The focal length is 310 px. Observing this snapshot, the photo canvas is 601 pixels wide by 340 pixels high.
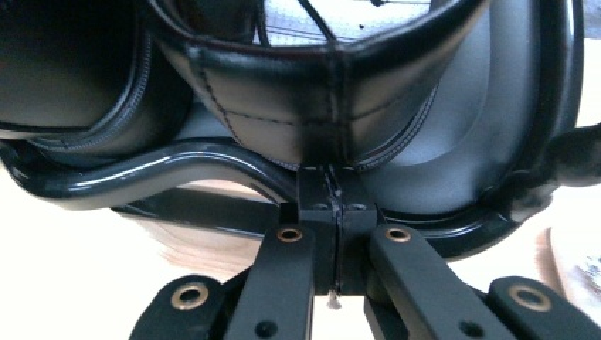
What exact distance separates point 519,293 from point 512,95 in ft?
0.291

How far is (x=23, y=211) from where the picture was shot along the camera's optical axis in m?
0.272

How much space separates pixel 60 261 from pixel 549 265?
1.186ft

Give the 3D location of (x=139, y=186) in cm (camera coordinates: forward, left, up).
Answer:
(13.3, 7.0, -0.7)

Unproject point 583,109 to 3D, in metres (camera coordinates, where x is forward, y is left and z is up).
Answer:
(0.244, -0.226, 0.048)

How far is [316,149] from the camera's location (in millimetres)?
88

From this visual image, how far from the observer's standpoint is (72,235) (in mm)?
256

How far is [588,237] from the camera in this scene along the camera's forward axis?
205mm

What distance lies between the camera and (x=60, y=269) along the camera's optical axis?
24.4 cm

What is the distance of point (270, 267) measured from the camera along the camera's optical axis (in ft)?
0.202

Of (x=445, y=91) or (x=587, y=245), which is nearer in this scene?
(x=445, y=91)

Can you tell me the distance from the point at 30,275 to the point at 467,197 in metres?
0.317

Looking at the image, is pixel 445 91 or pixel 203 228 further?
pixel 203 228

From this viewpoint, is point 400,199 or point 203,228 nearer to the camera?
point 400,199

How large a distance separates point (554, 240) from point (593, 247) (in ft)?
0.071

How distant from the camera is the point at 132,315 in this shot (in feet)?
0.729

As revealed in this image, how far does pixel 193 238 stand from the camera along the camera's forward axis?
0.791 ft

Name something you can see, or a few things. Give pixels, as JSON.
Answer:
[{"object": "stitched black padding", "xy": [312, 106]}]
